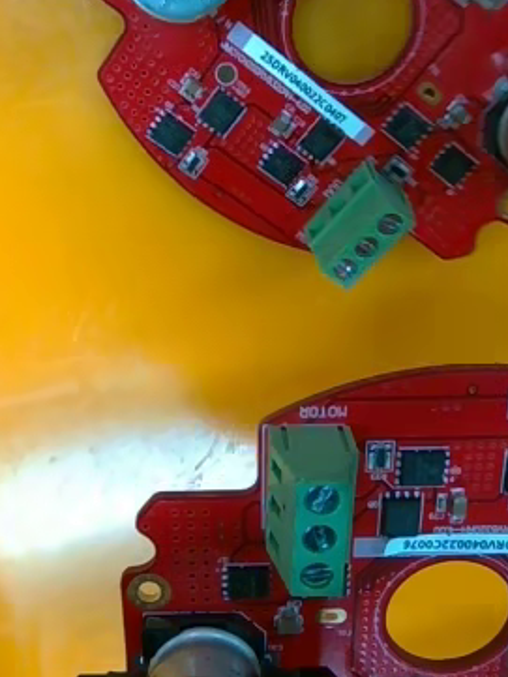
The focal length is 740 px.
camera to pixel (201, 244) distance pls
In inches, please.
Close to 5.3 in.

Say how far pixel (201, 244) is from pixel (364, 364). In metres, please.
Best guess: 0.042 m.

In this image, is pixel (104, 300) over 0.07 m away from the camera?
Yes

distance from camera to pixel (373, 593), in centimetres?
It's about 11.7 cm away.

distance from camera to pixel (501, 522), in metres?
I'd estimate 0.113 m.

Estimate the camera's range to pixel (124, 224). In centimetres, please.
I'd say 13.0 cm.

